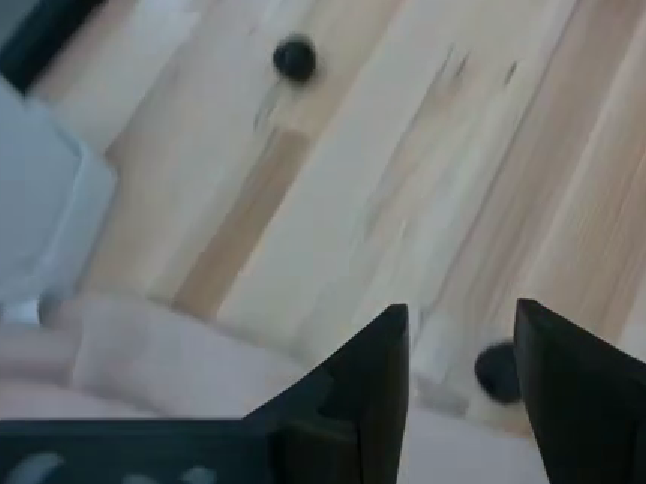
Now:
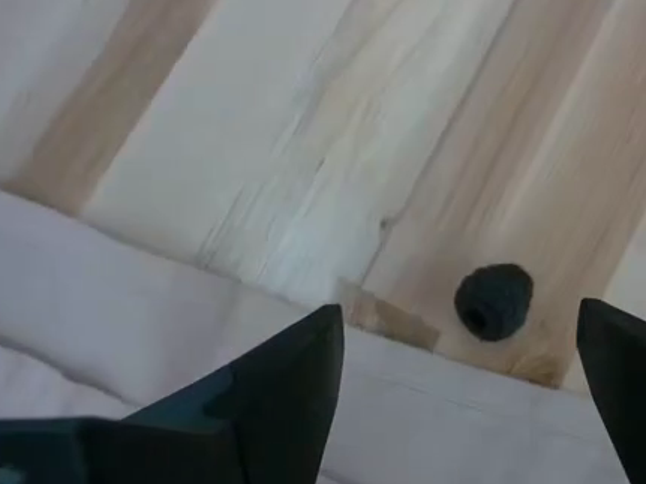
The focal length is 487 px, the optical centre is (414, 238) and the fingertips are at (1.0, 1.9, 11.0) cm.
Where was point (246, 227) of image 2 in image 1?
[322, 323]
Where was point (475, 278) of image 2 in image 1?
[487, 350]
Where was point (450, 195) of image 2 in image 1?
[472, 286]
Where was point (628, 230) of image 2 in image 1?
[626, 306]
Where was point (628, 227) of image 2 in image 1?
[625, 304]
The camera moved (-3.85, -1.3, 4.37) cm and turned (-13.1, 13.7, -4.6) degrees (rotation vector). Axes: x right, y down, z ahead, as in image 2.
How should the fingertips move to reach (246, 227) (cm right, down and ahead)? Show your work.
Same point in image 1: (322, 323)
Lens distortion: small
Corrected for the turn = (322, 323) rotated by (13.1, -13.7, 4.6) degrees = (192, 200)
Disparity in x = 192 - 246 = -54 px
Pixels from centre = 192 - 414 = -222 px
Depth = (focal length * move right - pixels from centre * move ahead) / disparity = (487 * (-3.85) - (-222) * 4.37) / (-54) = (-1874.95 - (-970.14)) / (-54) = -904.81 / (-54) = 16.8 cm
Right of the camera = (x - centre x) * depth / focal length = (246 - 414) * 16.8 / 487 = -5.8 cm
Down from the camera = (y - centre y) * depth / focal length = (227 - 238) * 16.8 / 487 = -0.4 cm
Offset = (right, down, depth) - fingertips = (-5.8, -0.4, 16.8) - (1.0, 1.9, 11.0) = (-6.8, -2.3, 5.8) cm
Would the fingertips close on that exact spot? no
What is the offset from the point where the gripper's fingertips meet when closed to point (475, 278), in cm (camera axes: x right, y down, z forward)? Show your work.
Same point in image 1: (487, 350)
Lens distortion: small
Corrected for the turn = (487, 350) rotated by (13.1, -13.7, 4.6) degrees = (365, 237)
Disparity in x = 365 - 475 = -110 px
Pixels from centre = 365 - 414 = -49 px
Depth = (focal length * move right - pixels from centre * move ahead) / disparity = (487 * (-3.85) - (-49) * 4.37) / (-110) = (-1874.95 - (-214.13)) / (-110) = -1660.82 / (-110) = 15.1 cm
Right of the camera = (x - centre x) * depth / focal length = (475 - 414) * 15.1 / 487 = 1.9 cm
Down from the camera = (y - centre y) * depth / focal length = (278 - 238) * 15.1 / 487 = 1.2 cm
Offset = (right, down, depth) - fingertips = (1.9, 1.2, 15.1) - (1.0, 1.9, 11.0) = (0.9, -0.7, 4.1) cm
Would the fingertips close on that exact spot? no
